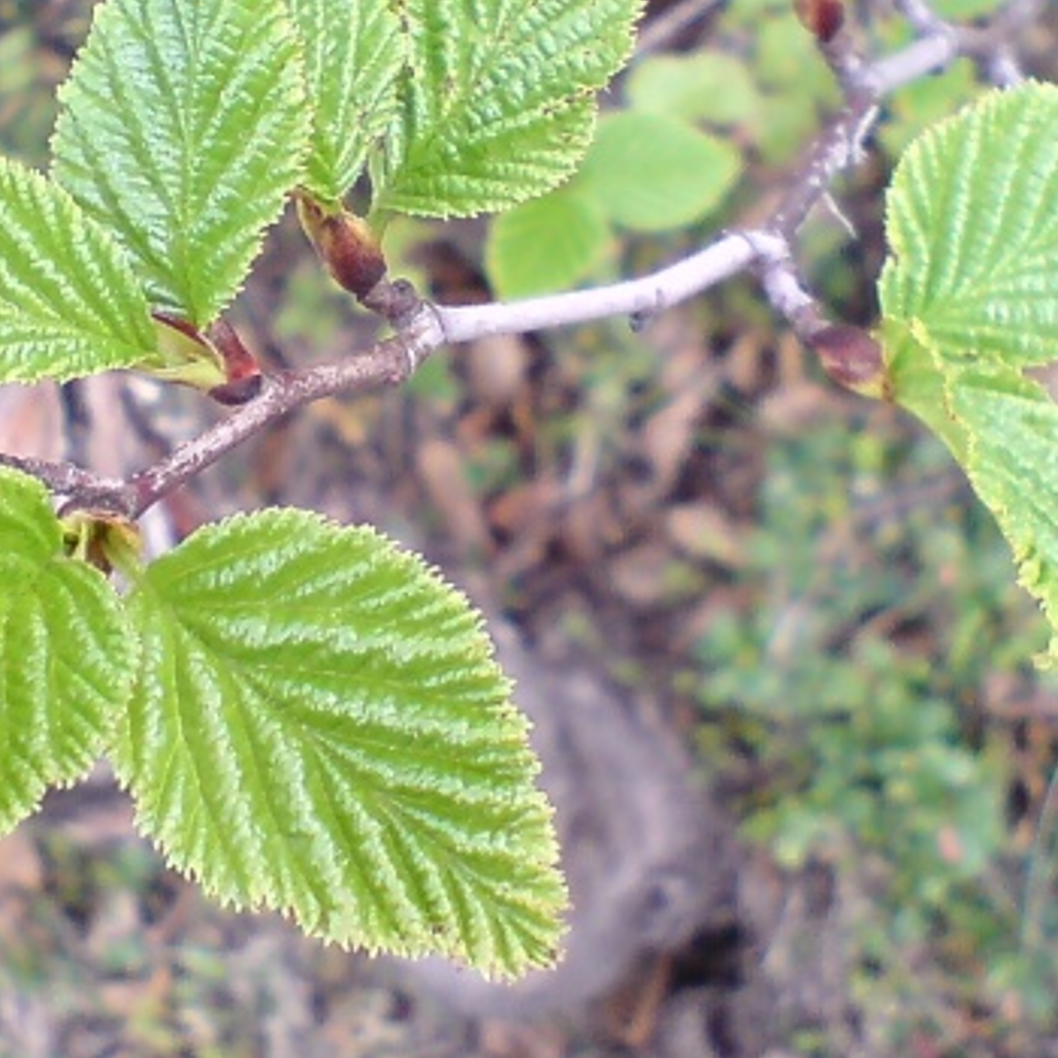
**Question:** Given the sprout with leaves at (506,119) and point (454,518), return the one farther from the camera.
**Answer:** point (454,518)

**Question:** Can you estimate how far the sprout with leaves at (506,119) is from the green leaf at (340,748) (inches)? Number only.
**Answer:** 2.0

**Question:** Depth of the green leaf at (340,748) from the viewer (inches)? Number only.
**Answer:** 5.4

